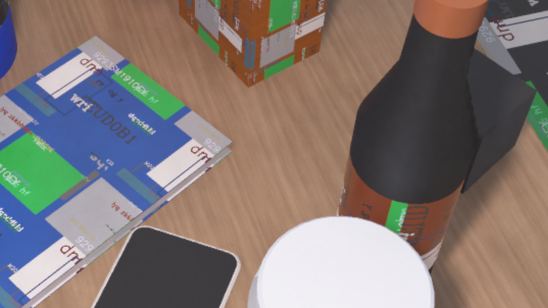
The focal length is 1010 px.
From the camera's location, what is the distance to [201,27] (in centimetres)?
69.8

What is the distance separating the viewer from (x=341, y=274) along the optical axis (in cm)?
46.9

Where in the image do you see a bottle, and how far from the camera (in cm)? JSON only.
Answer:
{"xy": [420, 115], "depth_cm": 45.3}

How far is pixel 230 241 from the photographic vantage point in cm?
60.5

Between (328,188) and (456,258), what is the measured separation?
0.299 feet

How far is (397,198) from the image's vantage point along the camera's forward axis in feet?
1.595

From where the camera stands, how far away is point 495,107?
0.608 meters

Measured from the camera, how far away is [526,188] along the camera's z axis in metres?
0.644

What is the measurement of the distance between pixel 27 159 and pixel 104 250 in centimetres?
7.8

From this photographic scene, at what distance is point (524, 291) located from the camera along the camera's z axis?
1.956ft

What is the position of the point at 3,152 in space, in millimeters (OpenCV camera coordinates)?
(-165, -1, 622)

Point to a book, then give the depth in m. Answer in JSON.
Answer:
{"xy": [39, 184], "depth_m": 0.609}

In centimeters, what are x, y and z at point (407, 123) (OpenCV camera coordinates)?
(6.1, -1.4, 45.8)

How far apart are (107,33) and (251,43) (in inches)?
4.60

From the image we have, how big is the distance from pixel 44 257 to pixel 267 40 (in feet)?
0.656

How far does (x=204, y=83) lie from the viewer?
2.237ft
